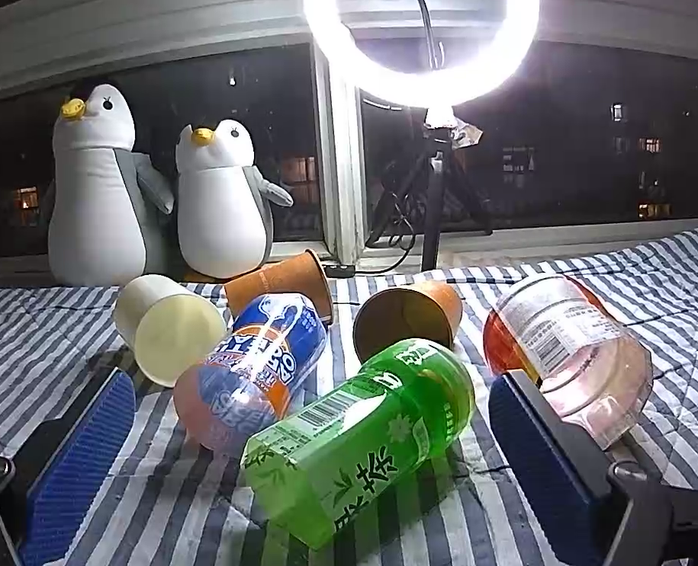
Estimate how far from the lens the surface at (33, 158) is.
About 65.2 centimeters from the camera.
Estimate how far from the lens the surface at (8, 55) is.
About 53.0 centimeters from the camera.
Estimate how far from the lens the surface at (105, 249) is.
About 54.3 centimeters from the camera.
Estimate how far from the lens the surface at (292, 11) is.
About 52.8 centimeters from the camera.
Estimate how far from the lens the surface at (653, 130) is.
About 63.1 centimeters from the camera.
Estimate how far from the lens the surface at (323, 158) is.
About 63.0 centimeters from the camera.
